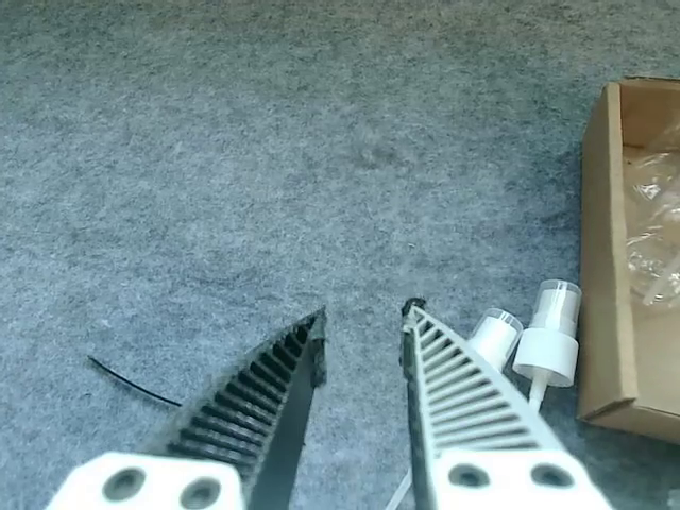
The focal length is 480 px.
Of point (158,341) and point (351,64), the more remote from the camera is point (351,64).
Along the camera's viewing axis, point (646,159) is 24 cm out.
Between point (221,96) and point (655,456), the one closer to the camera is point (655,456).
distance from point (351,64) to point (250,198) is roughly 11 cm
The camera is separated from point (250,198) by 26 cm.
